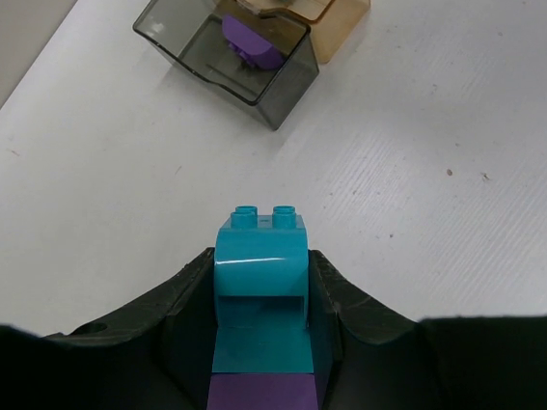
If I drew a straight line from pixel (199, 361) to the teal brick located at (259, 244), how long would it be? No need to be exact. Reply in plain English.
About 43mm, straight-line.

Estimate how far from the lens pixel (174, 169) is. No need to be exact. Reply in plain English.
Pixel (174, 169) sits about 386mm away.

What depth does the camera see the teal brick located at (259, 244) at? No need to be exact. Reply in plain English.
Looks like 130mm.

What's the z-distance of pixel (422, 240) from the camera? No need to be exact. Reply in plain English.
Around 304mm.

Assess if pixel (199, 361) is at a larger distance from the camera than pixel (260, 157).
no

How much distance lies between pixel (204, 151) and pixel (174, 169), point to point? No need to be exact. Reply in plain English.
Roughly 36mm.

For my depth test, please say which of pixel (321, 275) and pixel (204, 151) is the farther object. Reply in plain English.
My answer is pixel (204, 151).

Is the camera more than 600mm away from pixel (499, 234)?
no

